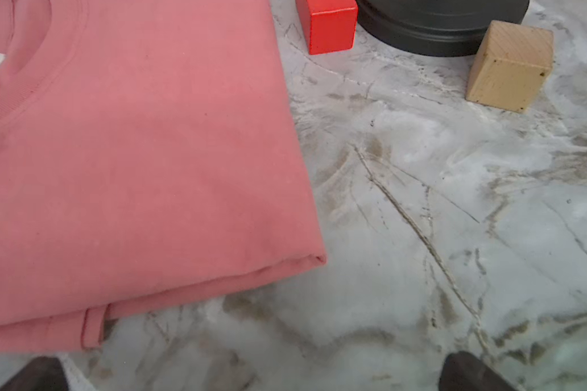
Relative to where the gripper currently aims, the wooden block at (515, 57) lies 12.5 centimetres right and 4.3 centimetres up.
Along the gripper's pointing direction, the wooden block at (515, 57) lies ahead of the fingertips by 12.3 centimetres.
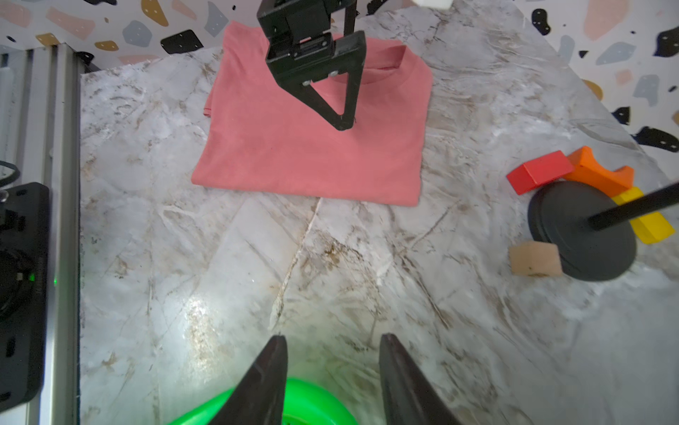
Relative to where the gripper currently aims, the pink t-shirt at (274, 148) lies 7.6 centimetres left and 2.1 centimetres up.
Along the gripper's pointing direction, the pink t-shirt at (274, 148) lies ahead of the fingertips by 23.1 centimetres.
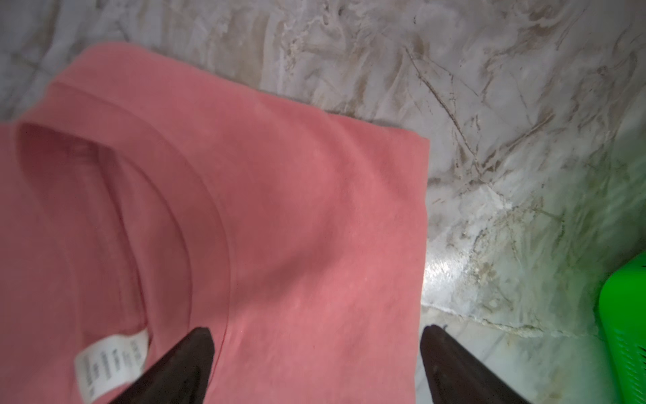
Relative to where the gripper currently aims, the dusty pink t-shirt at (198, 202) lies 6.7 centimetres left and 3.4 centimetres up.
Along the gripper's pointing direction, the dusty pink t-shirt at (198, 202) lies ahead of the fingertips by 5.0 centimetres.
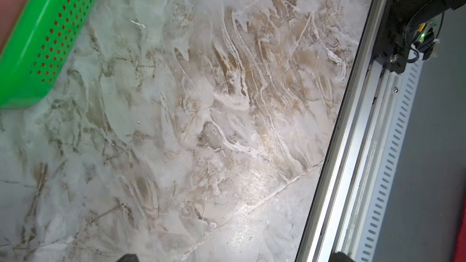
Relative to where the gripper currently aims, the green basket at (12, 82) lies 18.4 centimetres left and 6.6 centimetres up.
Along the gripper's pointing direction, the green basket at (12, 82) lies ahead of the fingertips by 10.3 centimetres.
